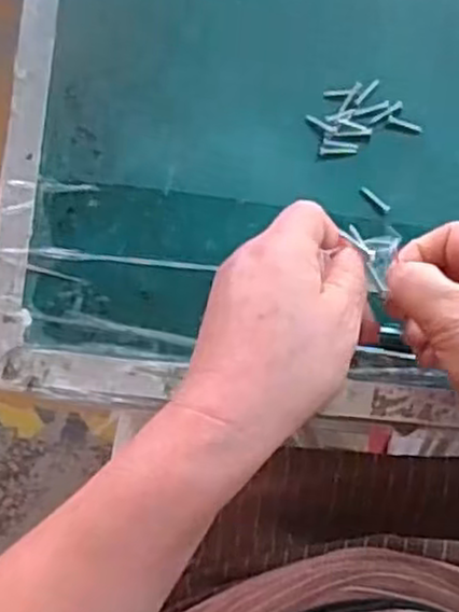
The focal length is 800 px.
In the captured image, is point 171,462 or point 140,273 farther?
point 140,273

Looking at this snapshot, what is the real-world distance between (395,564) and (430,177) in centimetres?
21.7

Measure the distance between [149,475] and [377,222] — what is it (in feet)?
0.704

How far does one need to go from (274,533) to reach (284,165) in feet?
0.714

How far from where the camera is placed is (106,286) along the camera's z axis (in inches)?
17.90

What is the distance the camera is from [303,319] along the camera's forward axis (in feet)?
1.067

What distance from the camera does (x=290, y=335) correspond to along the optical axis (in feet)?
1.052

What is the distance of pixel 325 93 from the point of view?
46.6 cm

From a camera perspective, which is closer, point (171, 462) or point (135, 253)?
point (171, 462)

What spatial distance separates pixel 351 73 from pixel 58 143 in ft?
0.564

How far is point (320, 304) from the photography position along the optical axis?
0.333m

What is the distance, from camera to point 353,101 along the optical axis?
0.463 metres

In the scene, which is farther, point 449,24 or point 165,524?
point 449,24

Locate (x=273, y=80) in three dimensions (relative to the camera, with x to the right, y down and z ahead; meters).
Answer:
(0.026, -0.128, 0.469)

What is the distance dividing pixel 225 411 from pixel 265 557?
189 mm

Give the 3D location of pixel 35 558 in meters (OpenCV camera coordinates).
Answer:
(-0.074, 0.096, 0.299)

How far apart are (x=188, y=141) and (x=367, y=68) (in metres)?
0.112

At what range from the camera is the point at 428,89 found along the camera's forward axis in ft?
1.519

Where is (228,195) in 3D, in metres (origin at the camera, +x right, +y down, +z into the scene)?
(0.000, -0.060, 0.451)

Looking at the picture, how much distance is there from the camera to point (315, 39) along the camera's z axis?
476 mm

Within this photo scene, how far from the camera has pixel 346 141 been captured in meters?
0.460
